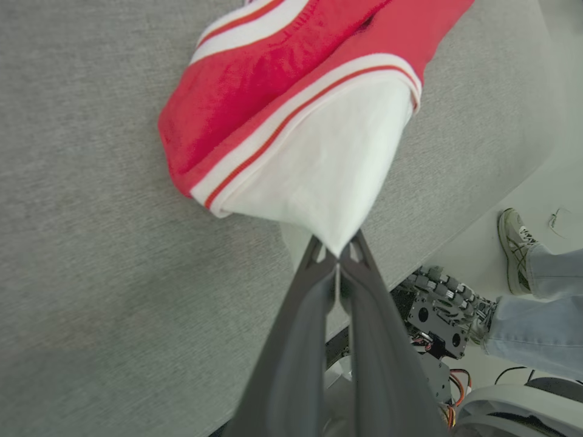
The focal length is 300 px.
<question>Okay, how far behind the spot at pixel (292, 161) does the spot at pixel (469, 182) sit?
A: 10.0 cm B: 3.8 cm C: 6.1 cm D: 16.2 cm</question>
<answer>D</answer>
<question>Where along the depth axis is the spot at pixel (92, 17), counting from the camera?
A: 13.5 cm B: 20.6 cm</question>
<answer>A</answer>
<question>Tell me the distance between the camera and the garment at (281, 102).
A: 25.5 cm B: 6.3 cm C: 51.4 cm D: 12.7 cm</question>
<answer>D</answer>
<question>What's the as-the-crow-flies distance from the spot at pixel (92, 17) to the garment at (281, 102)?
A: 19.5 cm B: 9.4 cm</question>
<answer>B</answer>
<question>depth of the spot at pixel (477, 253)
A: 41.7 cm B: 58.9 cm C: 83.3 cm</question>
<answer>C</answer>
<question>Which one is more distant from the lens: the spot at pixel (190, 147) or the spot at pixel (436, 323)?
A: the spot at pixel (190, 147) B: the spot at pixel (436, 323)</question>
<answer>B</answer>
